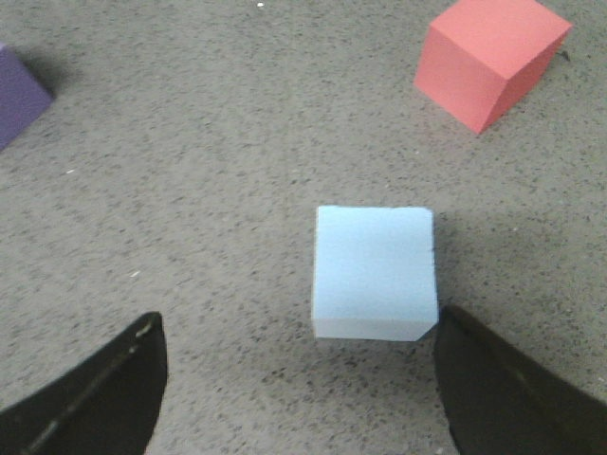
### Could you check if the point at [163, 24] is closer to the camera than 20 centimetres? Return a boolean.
False

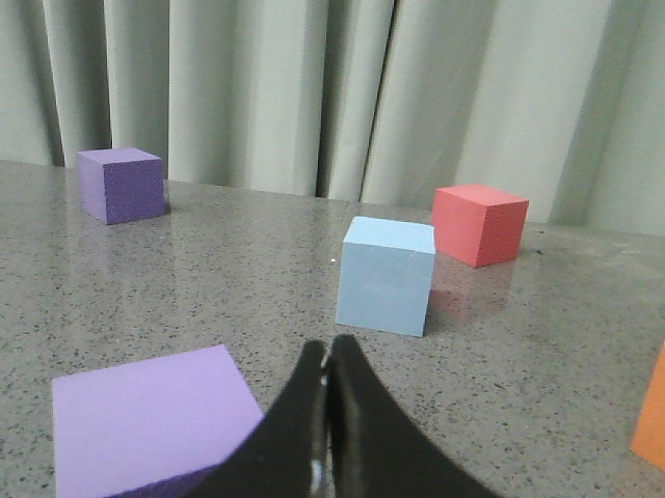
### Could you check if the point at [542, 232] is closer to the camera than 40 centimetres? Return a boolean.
False

